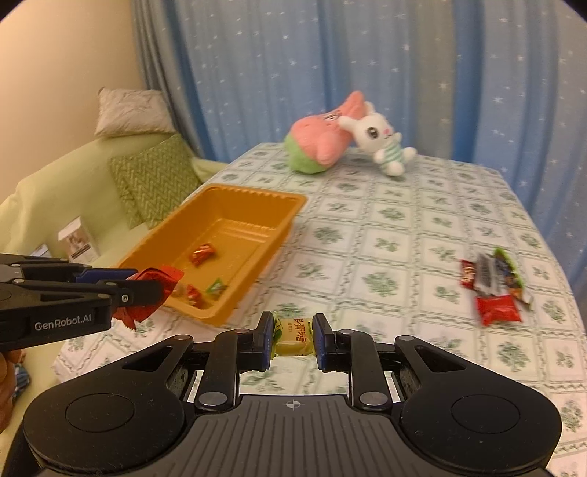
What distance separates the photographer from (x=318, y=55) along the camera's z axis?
807mm

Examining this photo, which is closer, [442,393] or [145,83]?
[442,393]

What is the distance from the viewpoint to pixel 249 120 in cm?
115.4

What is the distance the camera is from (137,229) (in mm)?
1175

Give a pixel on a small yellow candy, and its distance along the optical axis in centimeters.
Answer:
[292, 337], 12.4 centimeters

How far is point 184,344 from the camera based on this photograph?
8.5cm

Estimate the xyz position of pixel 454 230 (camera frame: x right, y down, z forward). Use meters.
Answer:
(0.297, -0.044, 0.441)

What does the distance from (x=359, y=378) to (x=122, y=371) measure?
65mm

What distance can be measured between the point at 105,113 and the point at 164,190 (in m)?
0.571

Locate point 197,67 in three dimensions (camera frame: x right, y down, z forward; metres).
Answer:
(-0.485, -0.951, 1.102)

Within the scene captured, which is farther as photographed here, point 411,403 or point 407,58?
point 407,58

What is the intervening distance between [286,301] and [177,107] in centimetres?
139.8

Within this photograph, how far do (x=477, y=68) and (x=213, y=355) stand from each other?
944 mm

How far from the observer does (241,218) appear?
0.518m

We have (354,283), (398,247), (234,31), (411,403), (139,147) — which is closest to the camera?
(411,403)

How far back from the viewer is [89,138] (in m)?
1.122

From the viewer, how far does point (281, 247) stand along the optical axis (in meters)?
0.457

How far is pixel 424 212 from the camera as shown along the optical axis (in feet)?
1.606
